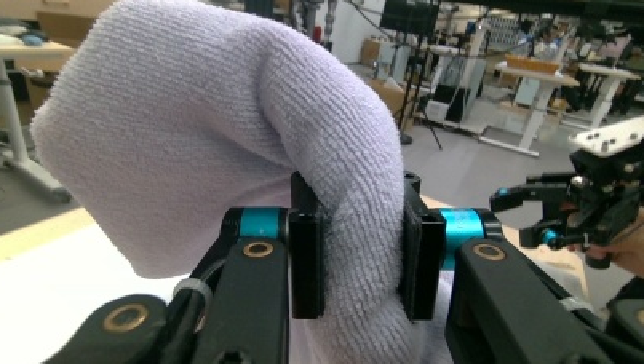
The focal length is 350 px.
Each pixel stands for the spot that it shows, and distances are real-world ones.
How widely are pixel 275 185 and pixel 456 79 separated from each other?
3740 mm

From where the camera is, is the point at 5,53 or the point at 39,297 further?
the point at 5,53

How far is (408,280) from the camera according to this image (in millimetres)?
80

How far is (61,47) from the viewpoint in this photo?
1.291 m

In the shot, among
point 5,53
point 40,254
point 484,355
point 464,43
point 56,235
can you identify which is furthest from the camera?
point 464,43

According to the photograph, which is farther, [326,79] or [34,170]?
[34,170]

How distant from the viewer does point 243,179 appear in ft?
0.349

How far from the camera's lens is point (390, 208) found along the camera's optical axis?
82 mm

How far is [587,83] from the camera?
4259 mm

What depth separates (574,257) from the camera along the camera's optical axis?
0.492 meters

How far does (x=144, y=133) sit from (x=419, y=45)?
3.588 m

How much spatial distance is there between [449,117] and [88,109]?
3.680m

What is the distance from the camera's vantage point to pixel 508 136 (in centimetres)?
343.4

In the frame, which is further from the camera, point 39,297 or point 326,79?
point 39,297

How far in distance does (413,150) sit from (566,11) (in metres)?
1.918

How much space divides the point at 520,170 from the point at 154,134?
119.83 inches

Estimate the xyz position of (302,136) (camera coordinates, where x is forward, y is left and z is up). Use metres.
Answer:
(0.084, 0.005, 0.011)

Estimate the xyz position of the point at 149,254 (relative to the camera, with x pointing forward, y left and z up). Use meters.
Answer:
(0.130, 0.065, -0.028)

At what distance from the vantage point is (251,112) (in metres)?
0.088

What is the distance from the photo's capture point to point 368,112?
0.279 feet

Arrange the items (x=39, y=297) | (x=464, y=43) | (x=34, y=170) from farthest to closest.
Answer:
(x=464, y=43), (x=34, y=170), (x=39, y=297)

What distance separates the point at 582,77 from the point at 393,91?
2924mm

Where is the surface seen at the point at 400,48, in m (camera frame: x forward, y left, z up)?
(3.827, -0.865, 1.479)
